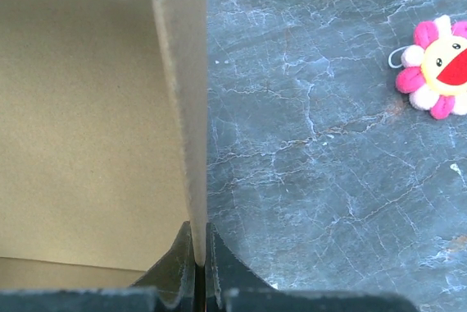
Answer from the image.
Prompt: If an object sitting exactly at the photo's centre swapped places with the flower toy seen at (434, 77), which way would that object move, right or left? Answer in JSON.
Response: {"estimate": "right"}

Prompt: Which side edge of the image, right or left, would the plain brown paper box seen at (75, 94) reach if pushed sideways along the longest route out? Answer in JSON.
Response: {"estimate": "right"}

